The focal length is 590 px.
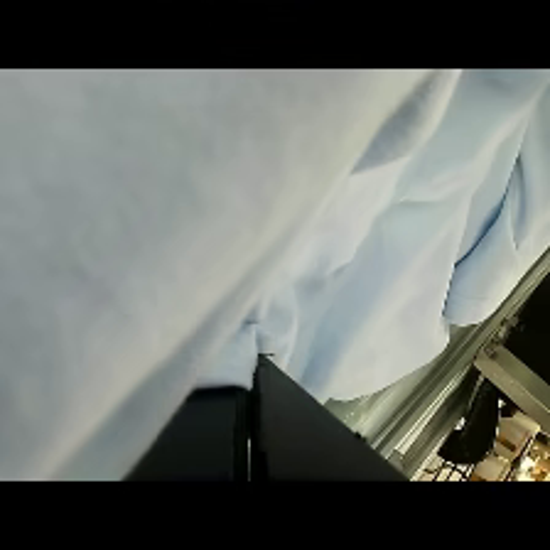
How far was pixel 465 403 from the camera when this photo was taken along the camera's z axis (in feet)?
1.88

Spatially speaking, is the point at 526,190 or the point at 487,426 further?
the point at 487,426

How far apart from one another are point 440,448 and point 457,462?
30 mm

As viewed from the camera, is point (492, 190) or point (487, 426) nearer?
point (492, 190)

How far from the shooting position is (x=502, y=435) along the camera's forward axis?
0.58 m

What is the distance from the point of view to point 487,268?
29.5cm

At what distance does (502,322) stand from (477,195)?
267 mm

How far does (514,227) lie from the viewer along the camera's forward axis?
280 mm

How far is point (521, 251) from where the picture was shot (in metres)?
0.29

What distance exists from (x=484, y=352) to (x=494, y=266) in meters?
0.20

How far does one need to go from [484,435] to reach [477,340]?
16.0cm

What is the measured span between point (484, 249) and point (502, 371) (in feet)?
0.69

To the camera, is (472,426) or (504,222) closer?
(504,222)

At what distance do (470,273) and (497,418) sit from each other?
13.08 inches

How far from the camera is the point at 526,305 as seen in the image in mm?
521

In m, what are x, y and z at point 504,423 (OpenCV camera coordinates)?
(0.243, 0.136, 0.578)

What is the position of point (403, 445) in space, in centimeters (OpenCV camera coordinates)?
(10.7, 11.7, 42.9)

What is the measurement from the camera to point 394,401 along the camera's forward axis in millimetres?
391

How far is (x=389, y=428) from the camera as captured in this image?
0.41 metres

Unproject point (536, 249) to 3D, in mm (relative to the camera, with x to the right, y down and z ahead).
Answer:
(147, -19, 310)

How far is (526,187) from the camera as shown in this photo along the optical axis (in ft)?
0.88
